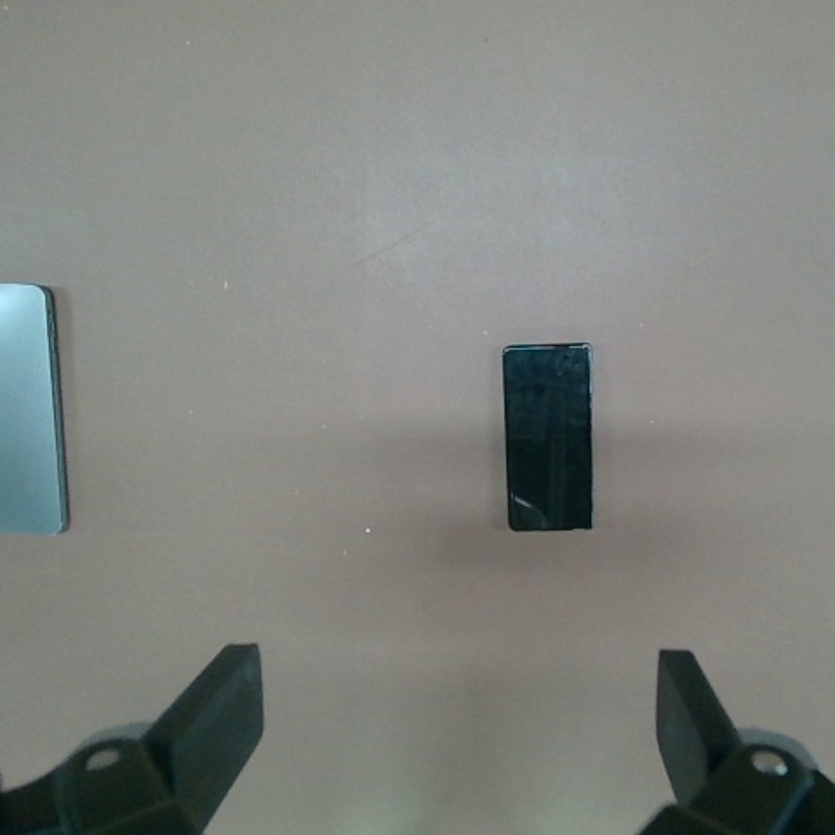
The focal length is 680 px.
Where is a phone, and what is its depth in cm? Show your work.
Pixel: (547, 378)
Edge pixels: (546, 345), (549, 530)
Apparent size = √((549 - 546)² + (530 - 345)²) = 185 px
True size ≈ 15.6 cm
Distance = focal length · true size / apparent size = 680 · 15.6 / 185 = 57.3 cm
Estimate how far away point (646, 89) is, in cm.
51.8
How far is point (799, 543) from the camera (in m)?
0.578
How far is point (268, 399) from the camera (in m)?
0.562
